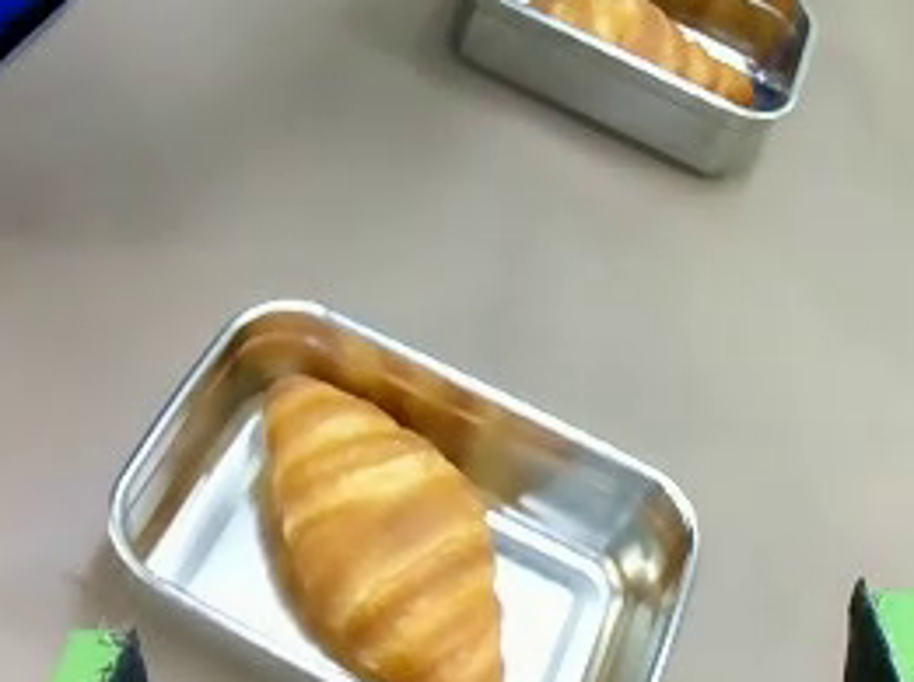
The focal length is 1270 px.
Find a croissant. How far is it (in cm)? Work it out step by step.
Pixel: (376, 522)
Endpoints: (283, 574), (489, 533)
Apparent size = √((489 − 283)² + (574 − 533)²) = 210 px
Real size ≈ 7.3 cm
Distance = focal length × real size / apparent size = 1270 × 7.3 / 210 = 44.1 cm
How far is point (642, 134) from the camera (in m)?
0.634
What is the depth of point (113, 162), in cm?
55.2
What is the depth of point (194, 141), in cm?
57.3
